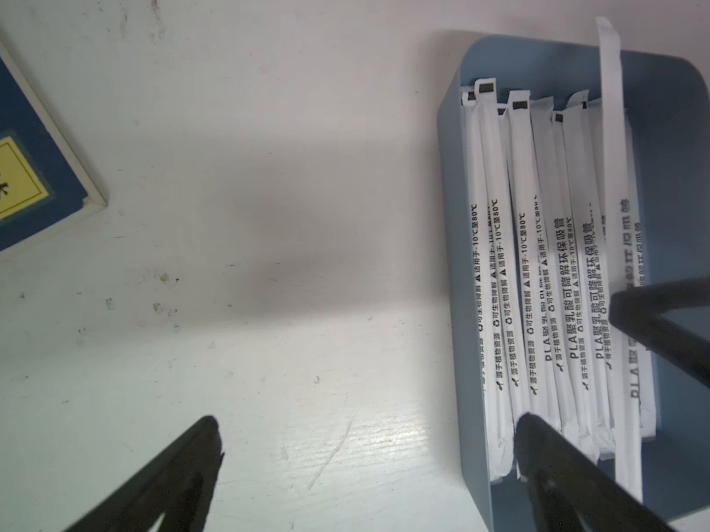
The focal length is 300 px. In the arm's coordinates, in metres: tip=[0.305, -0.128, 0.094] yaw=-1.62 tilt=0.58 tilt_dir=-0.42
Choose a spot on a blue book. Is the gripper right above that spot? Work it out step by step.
Blue book: at (23, 185)
Where the gripper would land: (343, 361)
Error right in the image ≈ -0.151 m
Error up in the image ≈ 0.087 m
Image right, in the arm's axes = (cos(yaw), sin(yaw)) = (cos(-1.62), sin(-1.62)) = (-0.049, -0.999)
Image up, in the arm's axes = (-sin(yaw), cos(yaw)) = (0.999, -0.049)
Move = error right × image right + error up × image up = -0.151 × (-0.049, -0.999) + 0.087 × (0.999, -0.049) = (0.094, 0.147) m
Goal = tip + move = (0.305, -0.128) + (0.094, 0.147) = (0.399, 0.019) m
Length of the move = √(0.094² + 0.147²) = 0.174 m
Lined up (within 0.02 m)? 0.174 ≥ 0.02, so no
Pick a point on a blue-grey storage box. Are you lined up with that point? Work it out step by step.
Blue-grey storage box: at (692, 459)
Where the gripper would land: (343, 361)
Error right in the image ≈ 0.246 m
Error up in the image ≈ -0.073 m
Image right, in the arm's axes = (cos(yaw), sin(yaw)) = (cos(-1.62), sin(-1.62)) = (-0.049, -0.999)
Image up, in the arm's axes = (-sin(yaw), cos(yaw)) = (0.999, -0.049)
Move = error right × image right + error up × image up = 0.246 × (-0.049, -0.999) + (-0.073) × (0.999, -0.049) = (-0.085, -0.242) m
Goal = tip + move = (0.305, -0.128) + (-0.085, -0.242) = (0.220, -0.370) m
Length of the move = √((-0.085)² + (-0.242)²) = 0.256 m
Lined up (within 0.02 m)? 0.256 ≥ 0.02, so no
